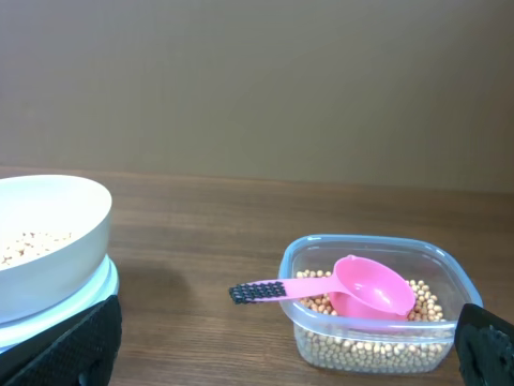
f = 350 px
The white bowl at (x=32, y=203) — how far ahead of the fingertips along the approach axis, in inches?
9.7

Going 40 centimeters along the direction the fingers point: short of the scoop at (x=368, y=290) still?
Nope

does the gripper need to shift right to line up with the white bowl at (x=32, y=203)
Nope

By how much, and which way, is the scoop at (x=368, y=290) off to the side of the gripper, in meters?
right by 0.072

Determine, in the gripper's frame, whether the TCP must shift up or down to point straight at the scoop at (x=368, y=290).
down

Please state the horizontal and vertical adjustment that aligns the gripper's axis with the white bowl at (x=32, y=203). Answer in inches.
left by 10.6 and down by 3.4

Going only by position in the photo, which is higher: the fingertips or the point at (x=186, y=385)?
The fingertips

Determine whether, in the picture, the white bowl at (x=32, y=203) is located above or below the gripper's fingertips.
Above

